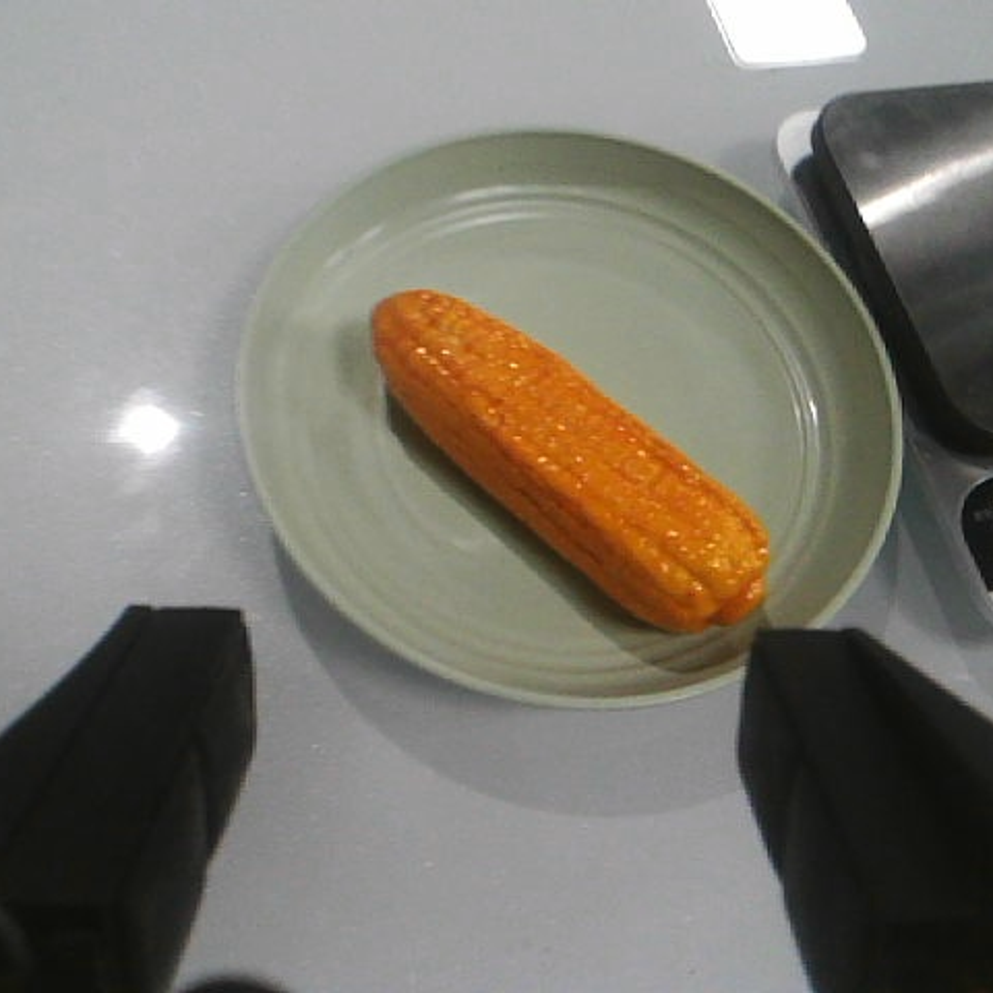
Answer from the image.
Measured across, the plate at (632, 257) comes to 193 millimetres.
